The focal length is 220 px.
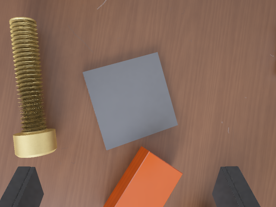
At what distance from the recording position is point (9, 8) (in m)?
0.141

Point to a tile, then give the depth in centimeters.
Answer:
(130, 99), 16.1 centimeters

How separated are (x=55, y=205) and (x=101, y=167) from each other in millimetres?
41

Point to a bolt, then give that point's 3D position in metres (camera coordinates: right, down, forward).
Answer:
(29, 88), at (-0.066, -0.009, 0.129)

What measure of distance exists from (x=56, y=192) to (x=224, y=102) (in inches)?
5.83

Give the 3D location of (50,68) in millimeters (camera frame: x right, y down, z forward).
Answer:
(-60, -24, 149)

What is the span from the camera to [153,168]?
5.94 inches

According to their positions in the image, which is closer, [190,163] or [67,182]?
[67,182]

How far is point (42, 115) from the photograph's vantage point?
0.135 m

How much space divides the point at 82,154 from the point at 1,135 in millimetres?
55

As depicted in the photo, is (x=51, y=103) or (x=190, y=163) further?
(x=190, y=163)

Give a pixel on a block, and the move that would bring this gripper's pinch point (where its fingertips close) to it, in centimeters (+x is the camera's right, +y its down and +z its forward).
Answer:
[144, 182], offset (1.0, 1.6, 4.2)

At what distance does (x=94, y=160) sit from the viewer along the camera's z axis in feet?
0.517

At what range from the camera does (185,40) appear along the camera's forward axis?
178mm

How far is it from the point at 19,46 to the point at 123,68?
0.225 feet

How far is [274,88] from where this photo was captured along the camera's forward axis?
20.3 centimetres

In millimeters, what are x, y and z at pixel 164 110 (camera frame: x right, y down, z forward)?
(20, 6, 169)

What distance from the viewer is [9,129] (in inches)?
5.57

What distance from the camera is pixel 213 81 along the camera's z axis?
18.6 centimetres
